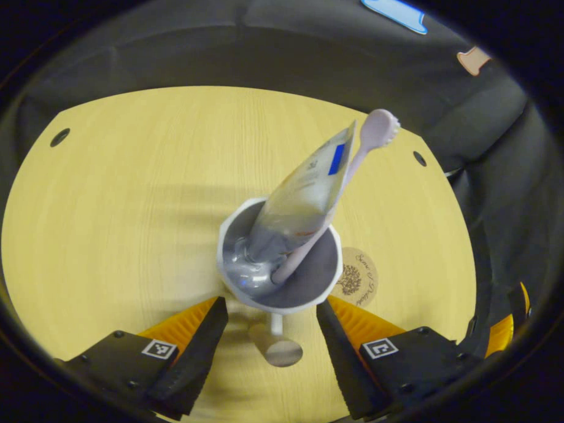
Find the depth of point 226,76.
12.6 inches

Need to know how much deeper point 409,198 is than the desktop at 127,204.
6.5 inches

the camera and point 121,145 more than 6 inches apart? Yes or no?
yes

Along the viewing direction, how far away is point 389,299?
9.8 inches

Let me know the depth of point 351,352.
2.7 inches

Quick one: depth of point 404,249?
11.7 inches

